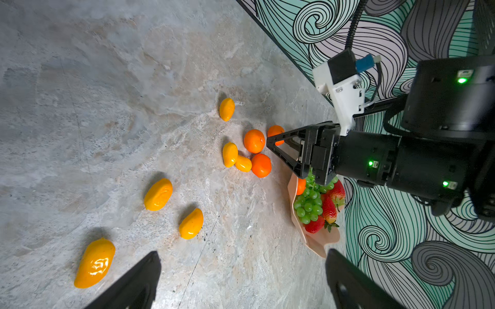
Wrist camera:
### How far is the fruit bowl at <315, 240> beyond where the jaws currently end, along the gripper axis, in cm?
Ignoring sideways offset, the fruit bowl is ahead of the fingertips along the gripper's axis by 21.8cm.

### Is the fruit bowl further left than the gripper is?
nope

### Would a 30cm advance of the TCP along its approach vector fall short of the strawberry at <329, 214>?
nope

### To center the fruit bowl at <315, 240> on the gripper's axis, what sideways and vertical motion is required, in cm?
The sideways and vertical offset from the gripper's axis to the fruit bowl at <315, 240> is 16.8cm to the right and 25.8cm down.

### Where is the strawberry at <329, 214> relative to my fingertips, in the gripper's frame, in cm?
In the end effector's own frame, reaching the strawberry at <329, 214> takes a move of 20.0cm to the right, 20.5cm down and 24.4cm forward.

